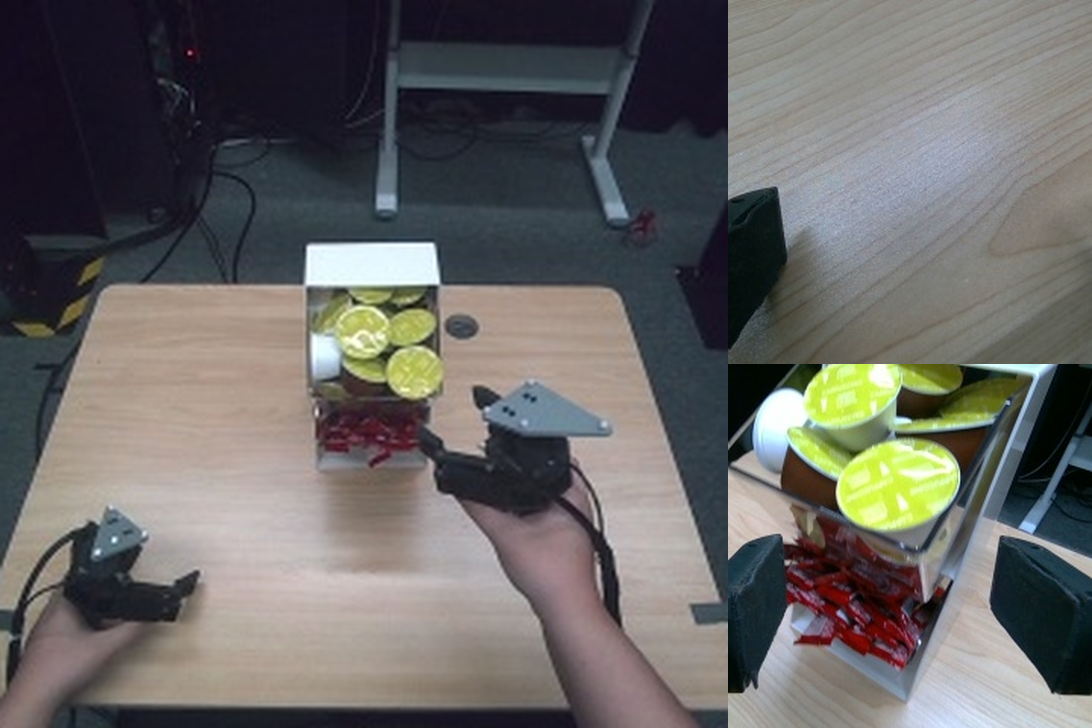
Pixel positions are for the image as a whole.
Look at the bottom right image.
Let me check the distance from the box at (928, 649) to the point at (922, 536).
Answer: 162 mm
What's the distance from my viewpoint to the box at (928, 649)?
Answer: 271 mm
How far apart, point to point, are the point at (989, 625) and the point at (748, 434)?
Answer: 299 mm
